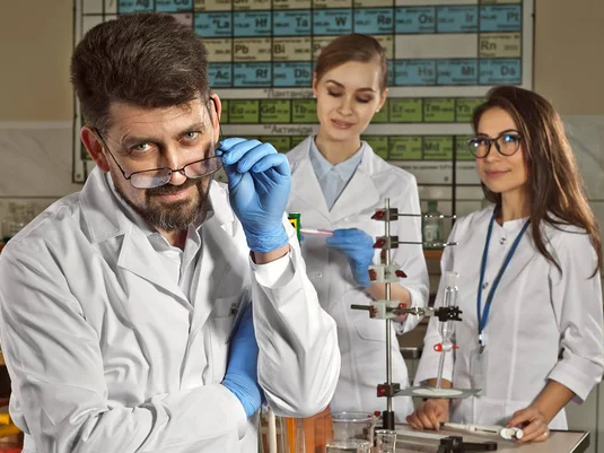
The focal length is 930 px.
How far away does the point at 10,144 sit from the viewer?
484cm

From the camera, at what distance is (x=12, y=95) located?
15.9 feet

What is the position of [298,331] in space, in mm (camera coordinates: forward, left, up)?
(1511, 6, -171)

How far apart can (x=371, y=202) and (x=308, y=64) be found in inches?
76.2

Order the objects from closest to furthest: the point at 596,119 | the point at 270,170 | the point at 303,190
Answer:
the point at 270,170 → the point at 303,190 → the point at 596,119

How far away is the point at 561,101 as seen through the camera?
4353 mm

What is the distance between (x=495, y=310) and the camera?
8.07ft

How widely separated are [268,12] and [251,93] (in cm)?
40

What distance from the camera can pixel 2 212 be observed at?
485 centimetres

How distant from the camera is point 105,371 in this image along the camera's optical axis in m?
1.49

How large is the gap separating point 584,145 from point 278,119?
1463mm

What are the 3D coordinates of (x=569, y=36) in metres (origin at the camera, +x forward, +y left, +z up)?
(4.34, -1.25, 0.89)

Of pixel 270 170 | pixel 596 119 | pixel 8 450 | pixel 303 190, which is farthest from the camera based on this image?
pixel 596 119

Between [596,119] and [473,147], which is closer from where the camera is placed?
[473,147]

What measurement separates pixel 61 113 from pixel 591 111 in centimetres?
263

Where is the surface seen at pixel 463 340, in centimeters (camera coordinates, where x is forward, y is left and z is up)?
(251, -43, -31)

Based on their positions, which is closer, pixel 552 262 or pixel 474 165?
pixel 552 262

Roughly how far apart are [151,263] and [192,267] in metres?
0.09

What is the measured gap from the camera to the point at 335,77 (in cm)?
274

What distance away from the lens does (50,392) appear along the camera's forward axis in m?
1.42

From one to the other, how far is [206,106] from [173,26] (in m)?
0.14

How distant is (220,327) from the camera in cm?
160

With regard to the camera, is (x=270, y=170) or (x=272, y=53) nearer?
(x=270, y=170)
